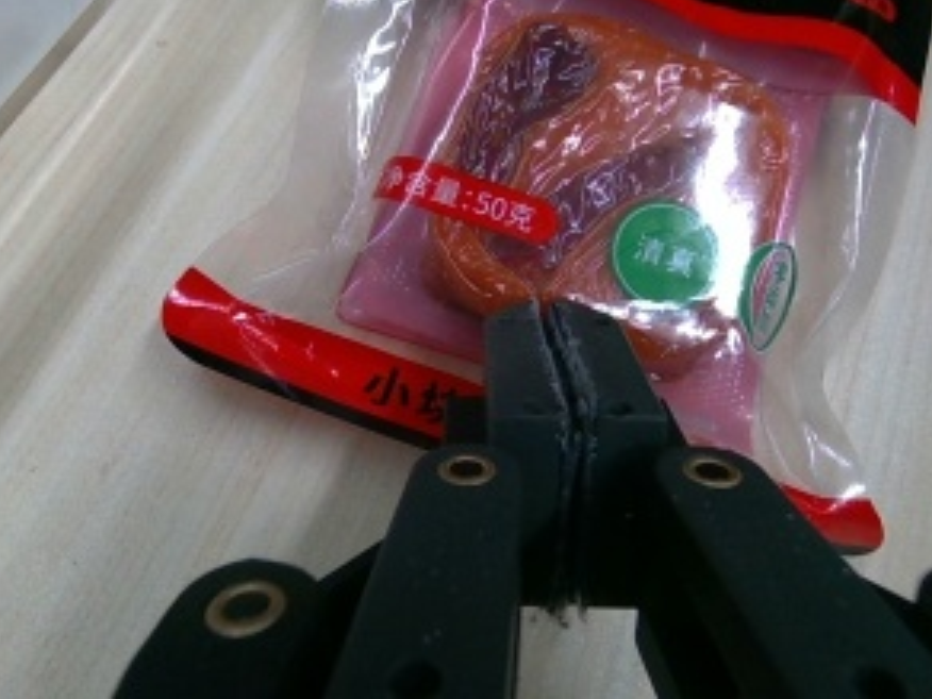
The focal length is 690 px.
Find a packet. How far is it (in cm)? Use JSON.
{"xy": [556, 151], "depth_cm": 9.5}
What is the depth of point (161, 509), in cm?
10.5
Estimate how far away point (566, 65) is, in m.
0.106
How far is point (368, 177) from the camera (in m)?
0.124
